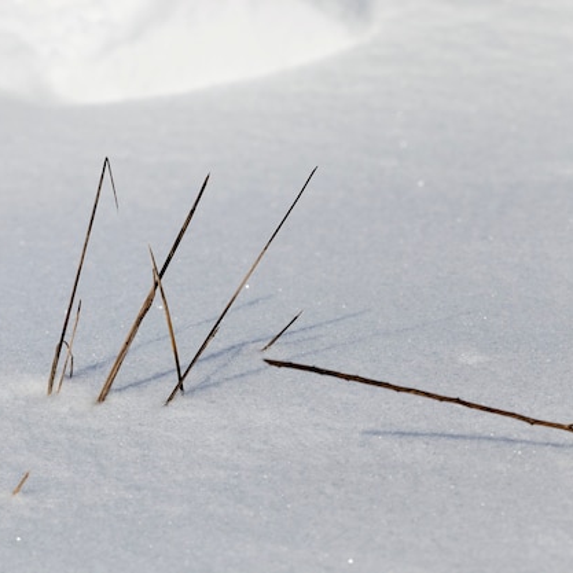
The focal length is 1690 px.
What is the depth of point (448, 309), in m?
1.208
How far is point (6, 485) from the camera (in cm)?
100.8
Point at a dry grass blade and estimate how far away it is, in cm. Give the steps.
Location: (235, 296)
Edge pixels: (166, 403), (315, 169)
Apparent span = √((315 − 166)² + (403 − 169)²) = 277 px
Physical span ≈ 18.0 cm
Distance = focal length × physical span / apparent span = 1690 × 18.0 / 277 = 109.8 cm
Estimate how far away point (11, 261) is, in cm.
134.9
